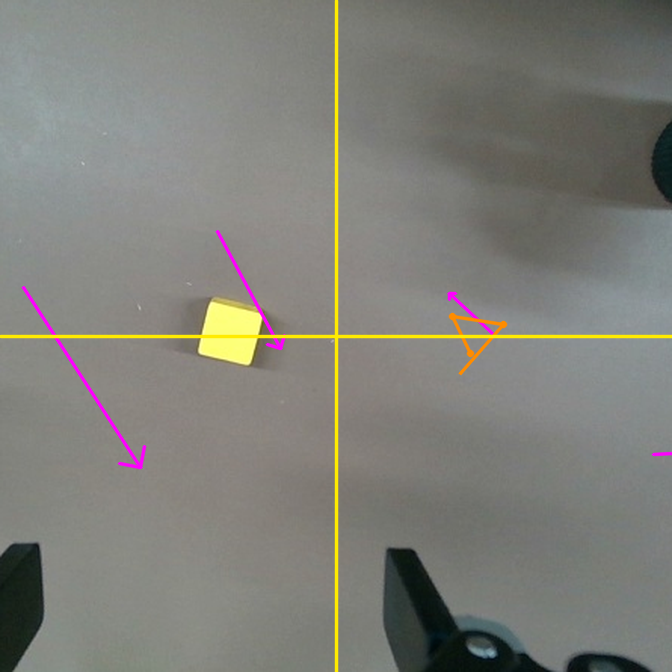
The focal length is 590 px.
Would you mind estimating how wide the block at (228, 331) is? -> 52 mm
